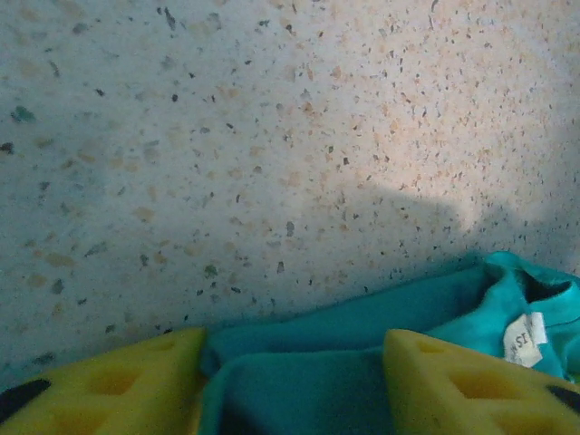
remaining TCP advance to the white tag at (x=525, y=337)? Use cm. 2.4
What side-to-side motion aligns the claw with the white tag at (x=525, y=337)? Use cm. Positive means right. +8.1
